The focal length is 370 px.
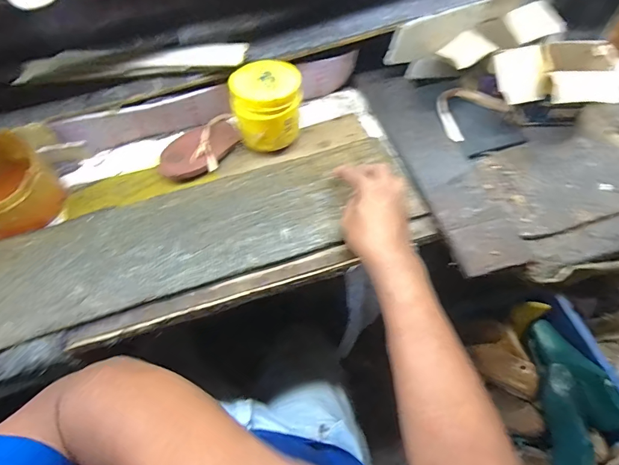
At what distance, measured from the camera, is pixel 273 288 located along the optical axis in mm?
460

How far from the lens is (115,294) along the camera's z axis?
1.442 ft

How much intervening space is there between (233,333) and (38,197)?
19.93 inches

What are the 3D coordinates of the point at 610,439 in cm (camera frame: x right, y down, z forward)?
(66.4, 45.7, 85.7)

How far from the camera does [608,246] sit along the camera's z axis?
18.95 inches

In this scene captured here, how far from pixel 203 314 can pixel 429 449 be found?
10.90 inches

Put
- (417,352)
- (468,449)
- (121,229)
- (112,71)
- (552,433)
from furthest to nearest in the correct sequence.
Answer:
1. (552,433)
2. (112,71)
3. (121,229)
4. (417,352)
5. (468,449)

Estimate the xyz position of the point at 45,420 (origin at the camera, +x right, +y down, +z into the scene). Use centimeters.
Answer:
(-17.3, 12.3, 23.8)

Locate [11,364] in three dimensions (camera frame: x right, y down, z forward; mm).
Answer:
(-327, 144, 396)

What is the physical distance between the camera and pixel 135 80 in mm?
550

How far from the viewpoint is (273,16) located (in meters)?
0.626

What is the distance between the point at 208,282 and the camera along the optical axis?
454 mm

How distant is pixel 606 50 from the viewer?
0.535 m

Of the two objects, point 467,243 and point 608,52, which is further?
point 608,52

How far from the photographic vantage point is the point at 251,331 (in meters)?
0.873

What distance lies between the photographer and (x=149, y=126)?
57.6 centimetres

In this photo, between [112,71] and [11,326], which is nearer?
[11,326]

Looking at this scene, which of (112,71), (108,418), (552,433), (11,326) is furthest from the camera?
(552,433)

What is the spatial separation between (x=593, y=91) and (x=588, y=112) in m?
0.116

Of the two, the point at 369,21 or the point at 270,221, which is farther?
the point at 369,21

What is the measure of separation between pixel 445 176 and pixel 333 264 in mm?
203

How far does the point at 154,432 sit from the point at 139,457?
0.013 metres

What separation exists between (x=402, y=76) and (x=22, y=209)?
60.0cm
